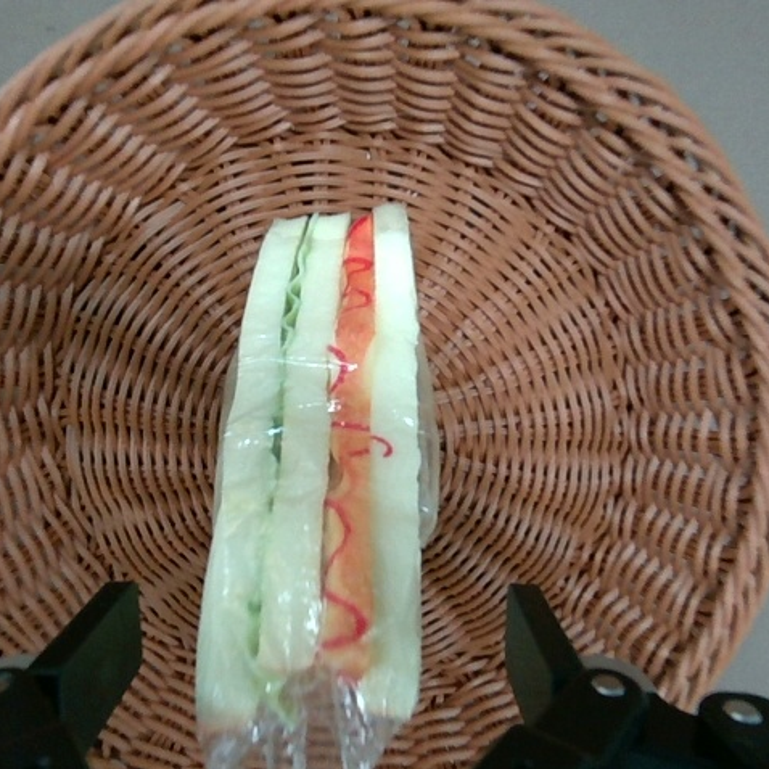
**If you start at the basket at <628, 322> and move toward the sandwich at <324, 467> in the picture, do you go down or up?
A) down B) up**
A

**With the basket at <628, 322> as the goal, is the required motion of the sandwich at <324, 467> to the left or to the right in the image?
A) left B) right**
B

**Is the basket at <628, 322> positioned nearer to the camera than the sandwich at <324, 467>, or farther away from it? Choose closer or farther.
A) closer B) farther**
B

